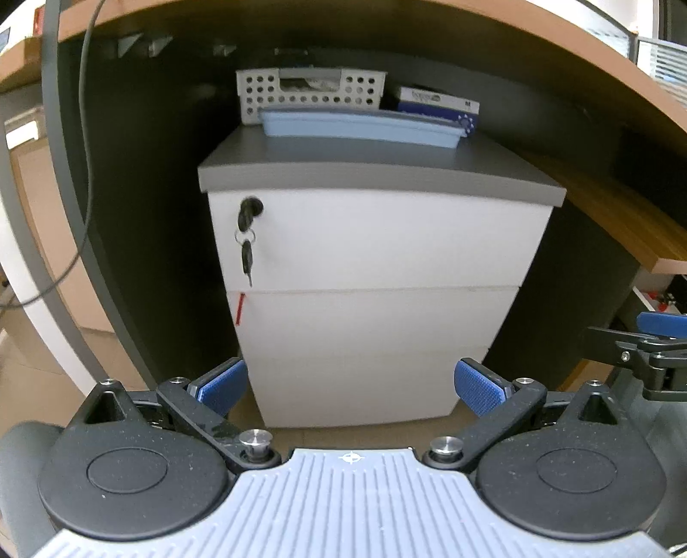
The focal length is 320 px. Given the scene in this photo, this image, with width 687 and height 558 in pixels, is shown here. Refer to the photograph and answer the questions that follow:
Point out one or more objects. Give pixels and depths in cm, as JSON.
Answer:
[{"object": "bottom drawer", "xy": [365, 386], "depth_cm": 52.7}, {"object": "shallow blue tray", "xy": [361, 127], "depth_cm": 34.9}, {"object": "white perforated basket", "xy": [309, 92], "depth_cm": 38.2}, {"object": "small red tag", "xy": [240, 308], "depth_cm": 38.0}, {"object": "white drawer cabinet", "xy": [369, 266], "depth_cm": 36.6}, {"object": "key", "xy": [247, 253], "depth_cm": 29.7}]

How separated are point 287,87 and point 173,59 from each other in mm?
170

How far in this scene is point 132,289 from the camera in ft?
0.924

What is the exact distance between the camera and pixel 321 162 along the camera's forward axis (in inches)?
11.01

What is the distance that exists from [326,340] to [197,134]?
382mm

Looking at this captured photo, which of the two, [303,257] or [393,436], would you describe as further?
[393,436]

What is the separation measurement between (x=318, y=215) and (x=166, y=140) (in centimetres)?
23.4

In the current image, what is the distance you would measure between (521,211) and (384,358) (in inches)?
11.40

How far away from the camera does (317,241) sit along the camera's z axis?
0.338m

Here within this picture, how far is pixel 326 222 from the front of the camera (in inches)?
12.80

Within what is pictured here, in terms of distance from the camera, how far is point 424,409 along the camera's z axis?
616 mm

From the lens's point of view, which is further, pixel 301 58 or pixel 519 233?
pixel 301 58

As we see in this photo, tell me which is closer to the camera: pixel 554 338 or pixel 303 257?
pixel 303 257

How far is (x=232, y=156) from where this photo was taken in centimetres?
28.9

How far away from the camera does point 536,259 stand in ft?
1.840

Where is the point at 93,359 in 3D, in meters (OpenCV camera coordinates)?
(-0.371, 0.110, 0.333)

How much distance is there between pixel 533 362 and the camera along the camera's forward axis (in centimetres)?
56.6

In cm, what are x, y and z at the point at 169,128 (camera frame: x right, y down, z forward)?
(-23.9, -19.8, 33.0)
